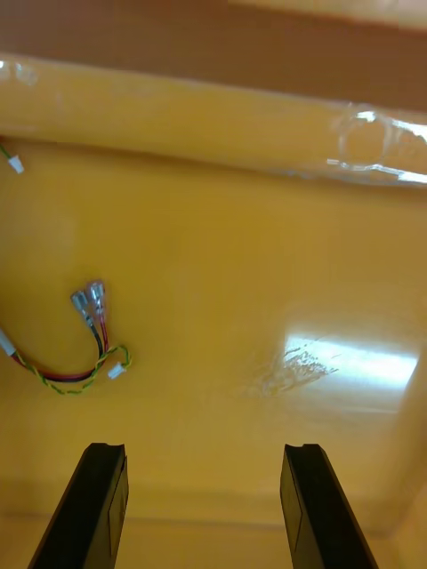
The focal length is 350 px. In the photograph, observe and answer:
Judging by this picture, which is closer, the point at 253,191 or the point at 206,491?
the point at 253,191

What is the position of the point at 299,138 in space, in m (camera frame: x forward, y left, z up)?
(0.080, -0.021, 0.033)

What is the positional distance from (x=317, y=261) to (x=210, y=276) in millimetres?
50

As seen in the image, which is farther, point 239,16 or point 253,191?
point 253,191

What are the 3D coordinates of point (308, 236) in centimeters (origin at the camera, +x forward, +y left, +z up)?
(15.6, -4.6, 2.1)

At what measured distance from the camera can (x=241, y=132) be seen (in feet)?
0.259

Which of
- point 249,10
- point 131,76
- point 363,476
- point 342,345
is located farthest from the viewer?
point 363,476

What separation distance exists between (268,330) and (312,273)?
1.47 inches

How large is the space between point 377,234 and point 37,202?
148 millimetres

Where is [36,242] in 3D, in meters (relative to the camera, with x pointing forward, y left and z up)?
(0.156, 0.076, 0.019)

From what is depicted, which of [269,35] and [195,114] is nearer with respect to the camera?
[195,114]

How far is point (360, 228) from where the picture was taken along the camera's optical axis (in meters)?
0.155

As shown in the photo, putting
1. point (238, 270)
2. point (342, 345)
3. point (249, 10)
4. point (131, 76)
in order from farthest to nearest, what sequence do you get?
point (342, 345) → point (238, 270) → point (249, 10) → point (131, 76)

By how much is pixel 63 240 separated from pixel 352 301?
0.140 metres

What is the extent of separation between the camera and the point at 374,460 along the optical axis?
23.2cm

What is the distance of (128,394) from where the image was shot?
0.657 ft

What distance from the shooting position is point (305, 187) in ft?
0.479

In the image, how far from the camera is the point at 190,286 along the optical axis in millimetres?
168

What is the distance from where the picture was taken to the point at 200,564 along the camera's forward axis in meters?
0.250

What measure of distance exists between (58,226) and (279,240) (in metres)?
0.098

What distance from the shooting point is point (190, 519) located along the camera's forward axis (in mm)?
262

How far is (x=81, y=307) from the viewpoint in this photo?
0.553 ft

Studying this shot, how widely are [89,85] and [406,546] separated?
0.353 m
